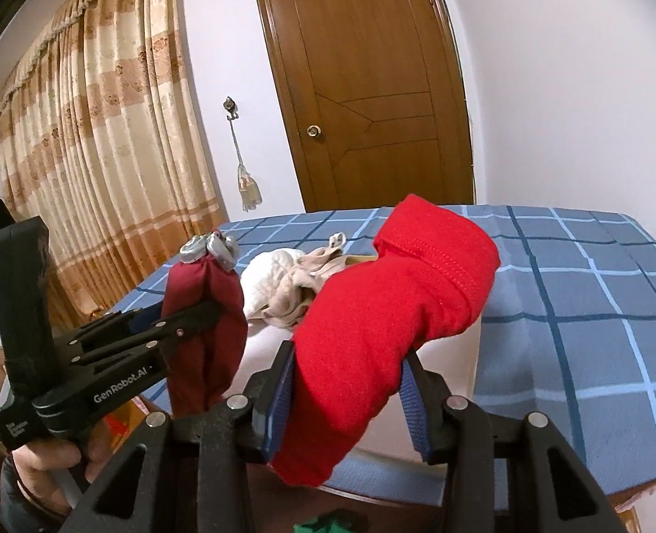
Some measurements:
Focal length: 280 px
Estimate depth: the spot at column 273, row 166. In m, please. 1.340 metres
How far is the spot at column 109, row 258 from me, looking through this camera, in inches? 56.0 inches
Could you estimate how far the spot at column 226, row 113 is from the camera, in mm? 1205 millimetres
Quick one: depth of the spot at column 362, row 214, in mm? 634 millimetres
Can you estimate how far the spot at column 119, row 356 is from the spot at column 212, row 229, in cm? 139.3 centimetres
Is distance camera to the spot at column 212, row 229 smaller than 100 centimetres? No
